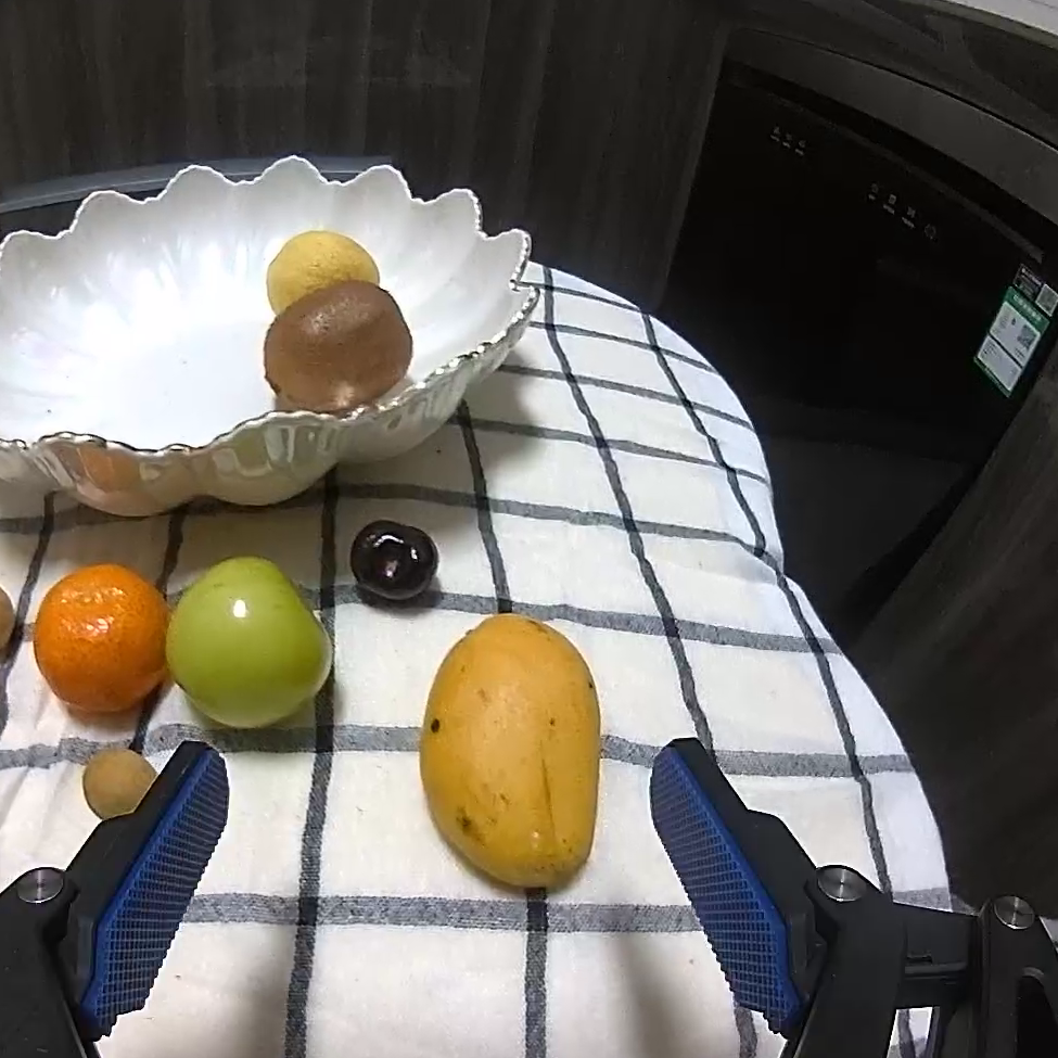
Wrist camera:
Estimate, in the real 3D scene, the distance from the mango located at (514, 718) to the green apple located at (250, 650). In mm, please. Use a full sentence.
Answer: The distance of the mango located at (514, 718) from the green apple located at (250, 650) is about 71 millimeters.
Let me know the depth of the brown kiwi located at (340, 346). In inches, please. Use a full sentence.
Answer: From the lens, the brown kiwi located at (340, 346) is about 10 inches away.
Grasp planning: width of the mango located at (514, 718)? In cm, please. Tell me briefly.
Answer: Measured across, the mango located at (514, 718) comes to 5 centimeters.
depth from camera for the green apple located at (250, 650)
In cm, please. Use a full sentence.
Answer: In camera coordinates, the green apple located at (250, 650) has a depth of 17 centimeters.
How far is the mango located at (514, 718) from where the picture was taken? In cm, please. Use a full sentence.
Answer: Relative to the camera, the mango located at (514, 718) sits at a depth of 17 centimeters.
